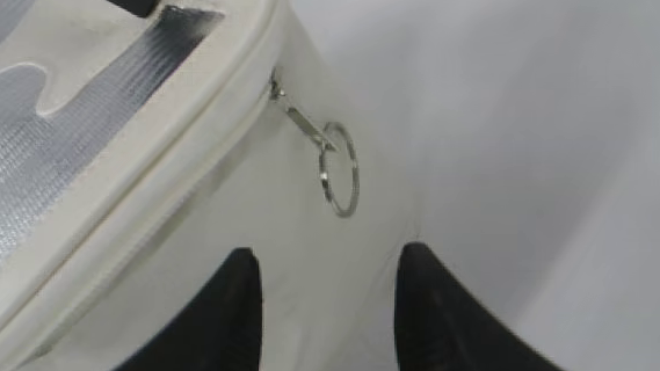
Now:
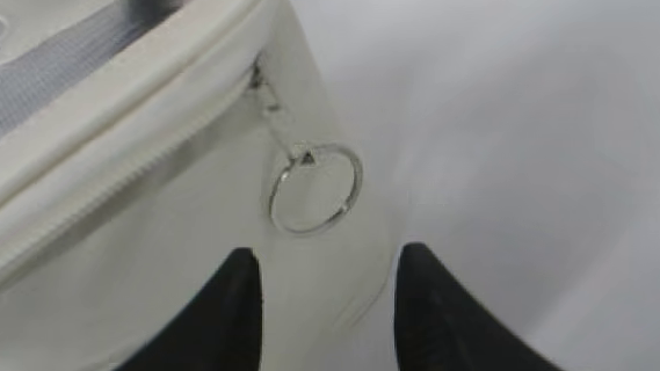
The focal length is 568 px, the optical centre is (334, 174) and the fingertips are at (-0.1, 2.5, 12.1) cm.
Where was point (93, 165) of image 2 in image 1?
[154, 191]
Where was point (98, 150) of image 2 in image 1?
[155, 179]
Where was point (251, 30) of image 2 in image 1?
[265, 52]
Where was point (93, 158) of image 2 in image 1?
[152, 186]
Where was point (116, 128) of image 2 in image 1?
[166, 158]
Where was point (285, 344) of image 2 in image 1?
[339, 312]
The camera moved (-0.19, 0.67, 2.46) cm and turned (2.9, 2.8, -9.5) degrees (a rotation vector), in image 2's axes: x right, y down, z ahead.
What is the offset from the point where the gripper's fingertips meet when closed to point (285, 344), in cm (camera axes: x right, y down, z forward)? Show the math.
Same point in image 1: (339, 312)
Lens distortion: small
Corrected for the turn = (339, 312) rotated by (-2.9, -2.8, 9.5) degrees = (286, 340)
Disparity in y = 340 - 344 = -4 px, too small to triangulate
Estimated depth: about 18.5 cm
Right of the camera = (x - centre x) * depth / focal length = (285 - 334) * 18.5 / 568 = -1.6 cm
Down from the camera = (y - centre y) * depth / focal length = (344 - 174) * 18.5 / 568 = 5.5 cm
Offset = (right, down, depth) - fingertips = (-1.6, 5.5, 18.5) - (-0.1, 2.5, 12.1) = (-1.5, 3.0, 6.4) cm
Would the fingertips close on that exact spot? no
